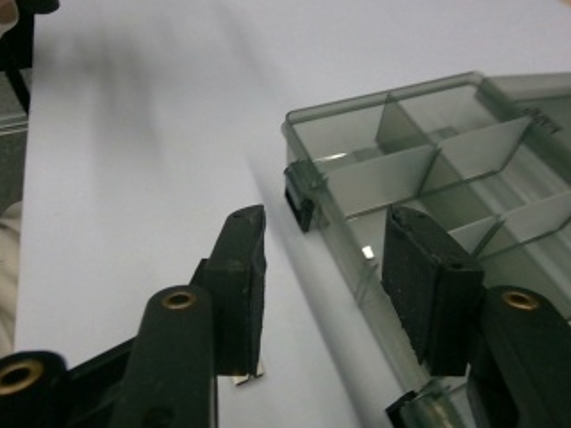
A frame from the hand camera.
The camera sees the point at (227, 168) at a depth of 9.4 in.
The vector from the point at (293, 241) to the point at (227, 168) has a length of 2.6 in.
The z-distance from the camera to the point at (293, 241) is 8.2 in.
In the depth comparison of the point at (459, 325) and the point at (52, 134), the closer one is the point at (459, 325).
